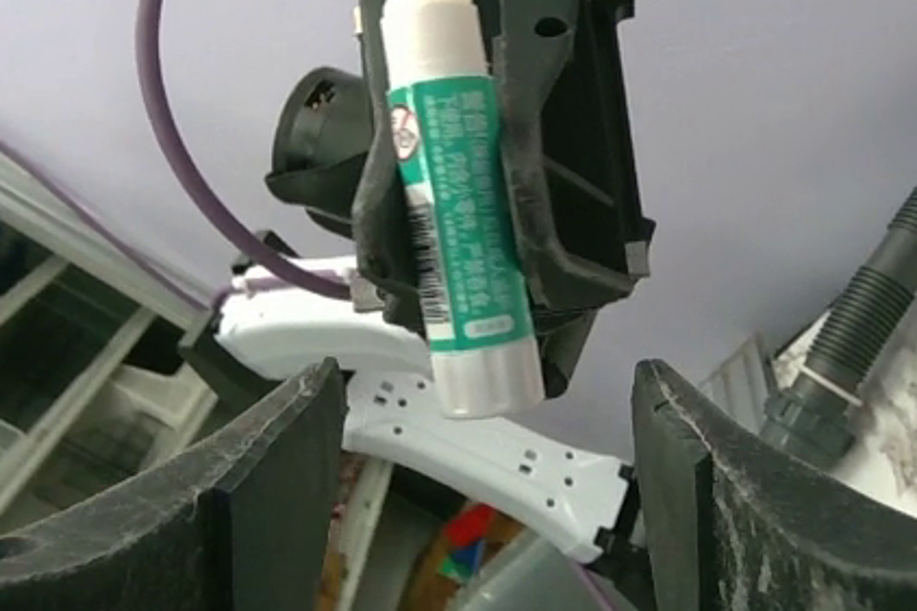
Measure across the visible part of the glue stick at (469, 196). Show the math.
True size ≈ 1.7 cm
Edges: (410, 206), (502, 191)
Apparent size = √((502 − 410)² + (206 − 191)²) = 93 px
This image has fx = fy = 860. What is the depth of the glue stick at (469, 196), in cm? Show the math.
Depth = focal length × true size / apparent size = 860 × 1.7 / 93 = 15.7 cm
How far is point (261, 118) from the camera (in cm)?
74.3
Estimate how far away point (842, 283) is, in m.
0.791
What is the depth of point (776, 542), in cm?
6.9
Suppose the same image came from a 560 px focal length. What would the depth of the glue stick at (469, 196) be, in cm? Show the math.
Depth = focal length × true size / apparent size = 560 × 1.7 / 93 = 10.2 cm
